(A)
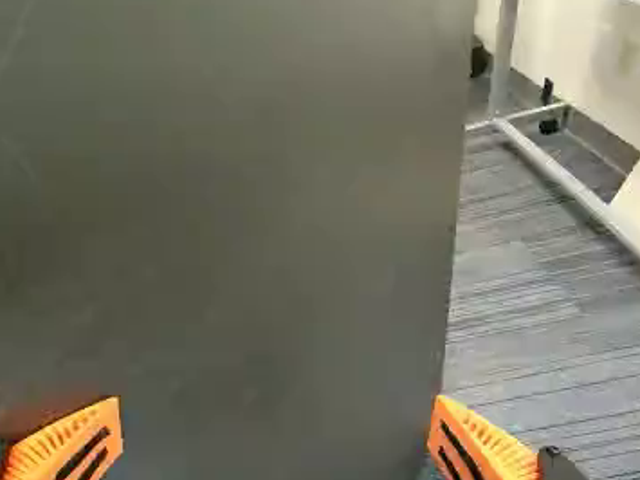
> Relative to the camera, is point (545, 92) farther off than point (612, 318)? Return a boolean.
true
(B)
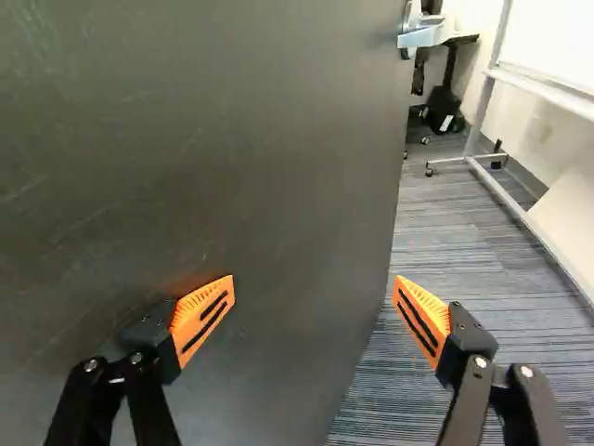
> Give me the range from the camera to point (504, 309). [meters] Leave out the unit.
0.96
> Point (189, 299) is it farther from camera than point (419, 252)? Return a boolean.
false
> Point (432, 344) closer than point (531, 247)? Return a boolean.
true
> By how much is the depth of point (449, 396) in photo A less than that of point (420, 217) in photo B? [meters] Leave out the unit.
0.33
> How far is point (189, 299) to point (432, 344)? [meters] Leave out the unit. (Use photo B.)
0.15
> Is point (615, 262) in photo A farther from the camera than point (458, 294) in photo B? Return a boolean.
true
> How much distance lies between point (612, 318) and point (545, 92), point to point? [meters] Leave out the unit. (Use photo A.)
1.21
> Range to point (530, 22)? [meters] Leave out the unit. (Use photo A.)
2.18
